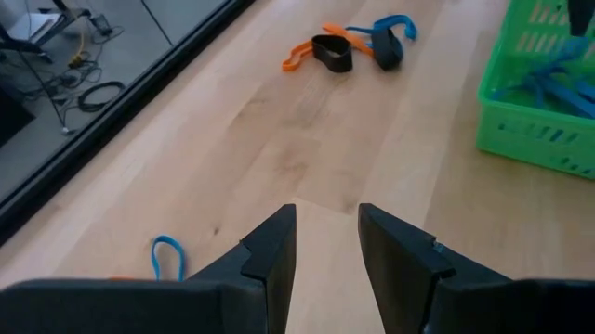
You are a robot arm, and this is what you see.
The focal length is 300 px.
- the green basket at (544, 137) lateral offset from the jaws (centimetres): 14 right
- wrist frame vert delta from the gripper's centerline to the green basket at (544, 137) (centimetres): 1 up
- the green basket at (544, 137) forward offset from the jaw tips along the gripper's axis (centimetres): 8
